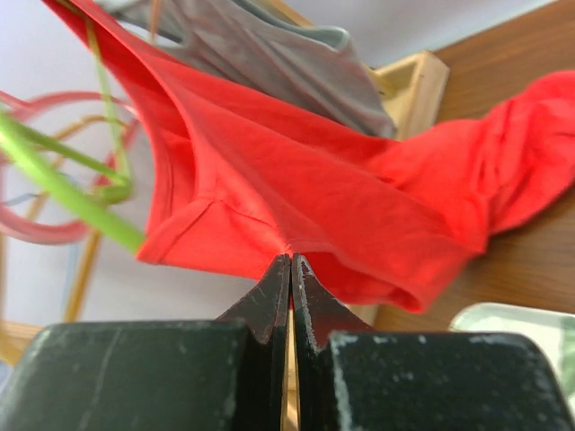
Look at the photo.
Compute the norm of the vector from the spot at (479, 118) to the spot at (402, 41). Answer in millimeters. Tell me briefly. Straight-line distance, the spot at (479, 118) to the spot at (402, 41): 273mm.
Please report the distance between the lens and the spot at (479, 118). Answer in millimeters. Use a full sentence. From where the picture was taken, the spot at (479, 118) is about 464mm away.
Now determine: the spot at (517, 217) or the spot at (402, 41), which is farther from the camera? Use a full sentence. Between the spot at (517, 217) and the spot at (402, 41), the one lying at greater depth is the spot at (402, 41).
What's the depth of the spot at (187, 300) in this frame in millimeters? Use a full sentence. The depth of the spot at (187, 300) is 658mm.
